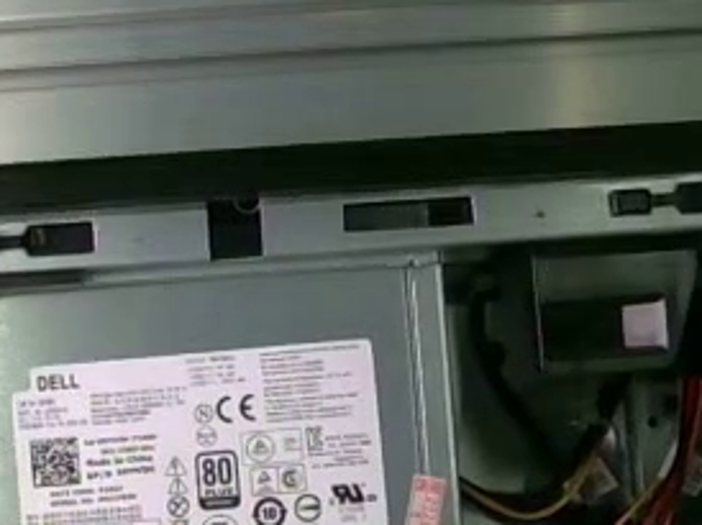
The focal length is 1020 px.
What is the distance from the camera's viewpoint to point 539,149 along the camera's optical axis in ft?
0.72

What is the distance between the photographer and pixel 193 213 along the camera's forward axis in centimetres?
20.6

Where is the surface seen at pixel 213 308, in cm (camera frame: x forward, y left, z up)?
(21.4, 2.9, -1.0)

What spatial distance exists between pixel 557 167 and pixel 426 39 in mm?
191

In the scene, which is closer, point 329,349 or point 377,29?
point 329,349

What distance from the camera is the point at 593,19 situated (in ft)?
1.34

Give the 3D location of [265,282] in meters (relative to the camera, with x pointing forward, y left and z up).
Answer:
(0.216, 0.019, -0.004)

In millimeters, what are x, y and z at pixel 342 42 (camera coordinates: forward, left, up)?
(392, 4, 83)

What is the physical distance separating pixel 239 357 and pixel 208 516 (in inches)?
1.35

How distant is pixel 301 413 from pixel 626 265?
7.9cm

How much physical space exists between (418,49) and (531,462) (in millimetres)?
159

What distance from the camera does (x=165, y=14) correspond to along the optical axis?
383mm

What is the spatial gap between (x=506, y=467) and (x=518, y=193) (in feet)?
0.59

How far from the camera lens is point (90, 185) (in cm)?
20.3

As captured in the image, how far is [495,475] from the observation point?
37.0 cm

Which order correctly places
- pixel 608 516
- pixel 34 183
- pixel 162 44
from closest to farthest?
1. pixel 34 183
2. pixel 608 516
3. pixel 162 44

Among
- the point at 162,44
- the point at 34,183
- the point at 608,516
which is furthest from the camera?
the point at 162,44

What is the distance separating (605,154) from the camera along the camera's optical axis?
22.0cm

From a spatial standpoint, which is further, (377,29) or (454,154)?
(377,29)

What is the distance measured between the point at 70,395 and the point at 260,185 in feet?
0.20

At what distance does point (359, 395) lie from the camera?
21.7 cm

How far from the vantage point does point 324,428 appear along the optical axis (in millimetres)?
216

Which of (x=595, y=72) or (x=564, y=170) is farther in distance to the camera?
(x=595, y=72)
